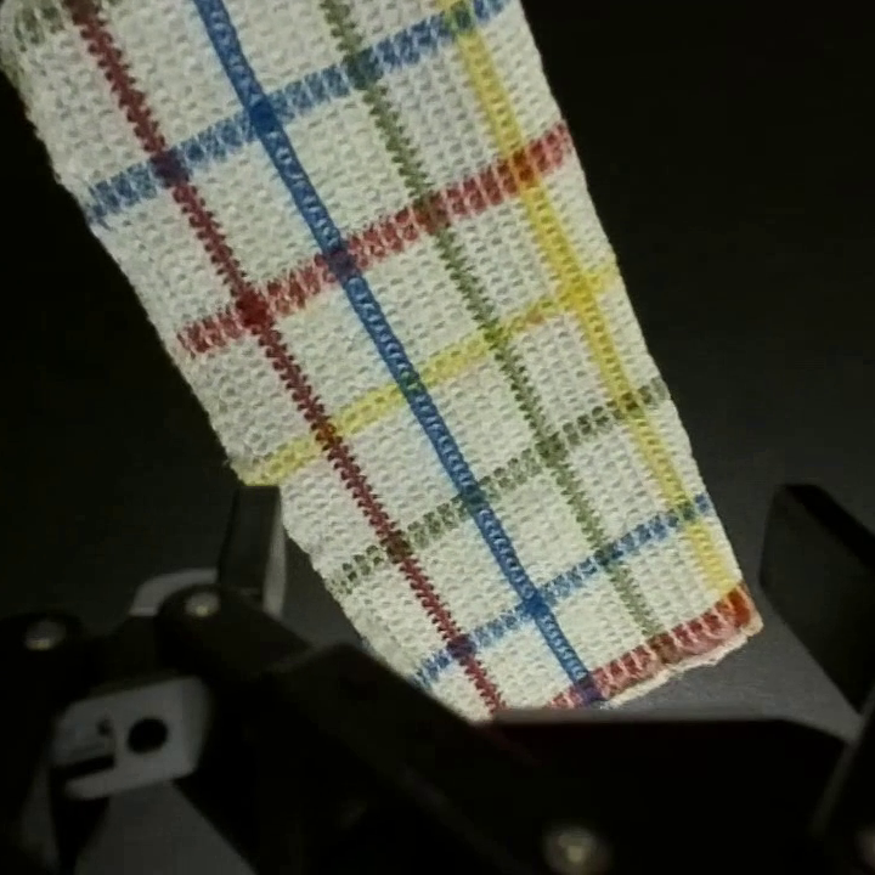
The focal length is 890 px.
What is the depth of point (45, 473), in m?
0.257
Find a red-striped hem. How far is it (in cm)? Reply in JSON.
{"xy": [252, 308], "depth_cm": 25.2}
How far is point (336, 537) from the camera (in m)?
0.276
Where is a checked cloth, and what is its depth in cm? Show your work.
Location: (311, 147)
Endpoints: (196, 396), (604, 236)
Apparent span = sqrt((604 - 196)**2 + (396 - 236)**2) = 438 px
Real span ~ 12.8 cm
Distance from the camera = focal length * real span / apparent span = 890 * 12.8 / 438 = 26.0 cm
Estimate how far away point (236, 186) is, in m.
0.243
